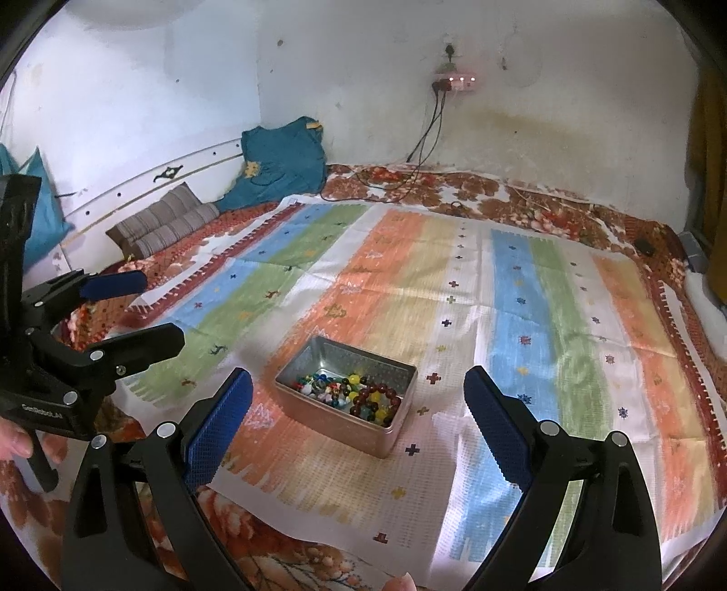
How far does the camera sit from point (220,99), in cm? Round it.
94
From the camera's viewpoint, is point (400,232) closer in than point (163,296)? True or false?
false
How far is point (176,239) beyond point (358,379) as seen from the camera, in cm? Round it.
39
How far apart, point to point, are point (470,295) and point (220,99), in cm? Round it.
134
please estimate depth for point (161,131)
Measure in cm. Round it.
75
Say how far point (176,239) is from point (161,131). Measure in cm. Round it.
51
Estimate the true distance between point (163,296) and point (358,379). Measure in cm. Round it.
49
